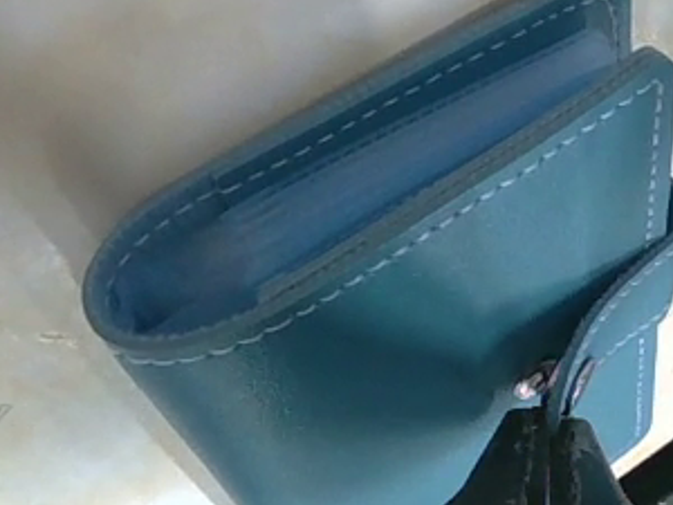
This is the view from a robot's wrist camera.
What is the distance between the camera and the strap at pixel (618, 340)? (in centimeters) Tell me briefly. The strap at pixel (618, 340) sits 15 cm from the camera.
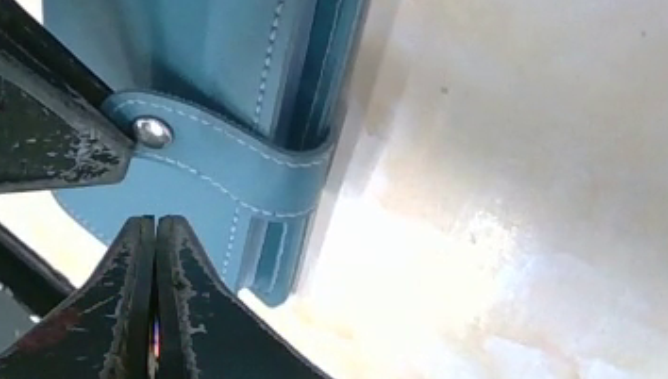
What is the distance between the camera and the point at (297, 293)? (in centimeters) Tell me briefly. The point at (297, 293) sits 21 cm from the camera.
